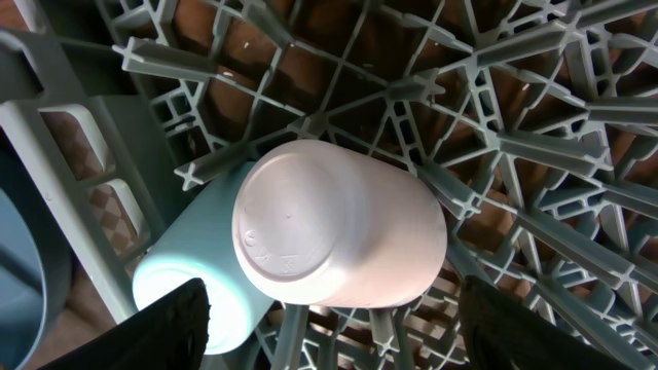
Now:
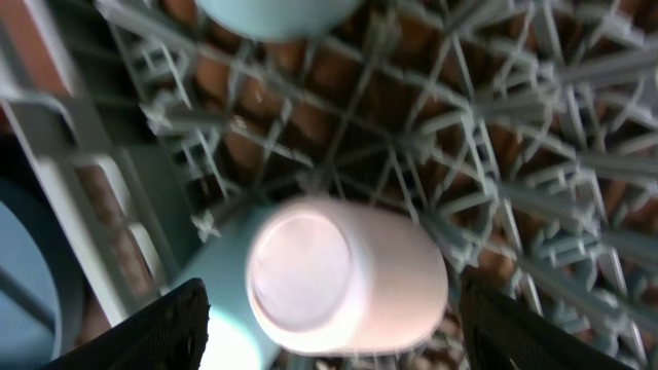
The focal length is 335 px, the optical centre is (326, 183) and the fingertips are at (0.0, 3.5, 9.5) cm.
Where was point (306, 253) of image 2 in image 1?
[295, 198]
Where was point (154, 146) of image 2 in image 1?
[133, 96]
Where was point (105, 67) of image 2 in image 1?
[72, 6]
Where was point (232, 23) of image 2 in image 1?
out of view
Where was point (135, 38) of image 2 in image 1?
out of view
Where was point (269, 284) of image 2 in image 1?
[255, 230]
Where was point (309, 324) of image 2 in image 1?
[299, 274]
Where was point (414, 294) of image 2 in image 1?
[412, 247]
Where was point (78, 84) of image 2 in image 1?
[39, 19]
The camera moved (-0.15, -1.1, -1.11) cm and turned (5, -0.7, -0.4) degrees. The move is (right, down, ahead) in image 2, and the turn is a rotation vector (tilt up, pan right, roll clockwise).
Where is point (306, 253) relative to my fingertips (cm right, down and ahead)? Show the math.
In image 1: (295, 198)
Lens distortion: small
With the camera's turn undone = (295, 198) rotated by (-5, 0.7, 0.4) degrees = (299, 227)
Shift in y = 227 − 253 = -26 px
Pixels from centre = 227 − 183 = 44 px
Depth = (focal length × move down − pixels from centre × move ahead) ÷ shift = (335 × (-1.1) − 44 × (-1.11)) ÷ (-26) = (-368.5 − (-48.84)) ÷ (-26) = -319.66 ÷ (-26) = 12.3 cm
Right of the camera = (x − centre x) × depth ÷ focal length = (306 − 326) × 12.3 ÷ 335 = -0.7 cm
Down from the camera = (y − centre y) × depth ÷ focal length = (253 − 183) × 12.3 ÷ 335 = 2.6 cm
Offset = (right, down, depth) − fingertips = (-0.7, 2.6, 12.3) − (0.0, 3.5, 9.5) = (-0.7, -0.9, 2.8) cm
Between the fingers? no
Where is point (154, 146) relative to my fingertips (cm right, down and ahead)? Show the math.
In image 1: (133, 96)
Lens distortion: small
With the camera's turn undone = (133, 96) rotated by (-5, 0.7, 0.4) degrees = (142, 126)
Shift in y = 126 − 146 = -20 px
Pixels from centre = 126 − 183 = -57 px
Depth = (focal length × move down − pixels from centre × move ahead) ÷ shift = (335 × (-1.1) − (-57) × (-1.11)) ÷ (-20) = (-368.5 − 63.27) ÷ (-20) = -431.77 ÷ (-20) = 21.6 cm
Right of the camera = (x − centre x) × depth ÷ focal length = (154 − 326) × 21.6 ÷ 335 = -11.1 cm
Down from the camera = (y − centre y) × depth ÷ focal length = (146 − 183) × 21.6 ÷ 335 = -2.4 cm
Offset = (right, down, depth) − fingertips = (-11.1, -2.4, 21.6) − (0.0, 3.5, 9.5) = (-11.1, -5.9, 12.1) cm
Between the fingers? no
